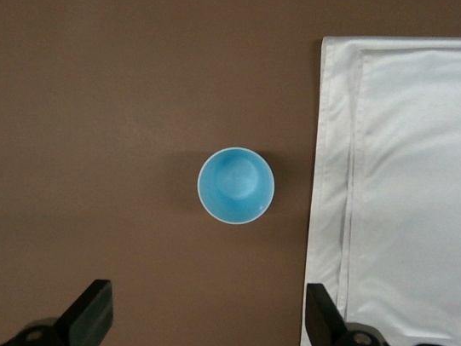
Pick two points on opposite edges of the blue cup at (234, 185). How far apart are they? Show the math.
Physical span ≈ 8.1 cm
Edge pixels: (198, 185), (273, 185)
Span in the image = 273 − 198 = 75 px
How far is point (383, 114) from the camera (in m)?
0.39
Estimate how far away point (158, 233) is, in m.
0.42
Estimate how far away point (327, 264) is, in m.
0.41
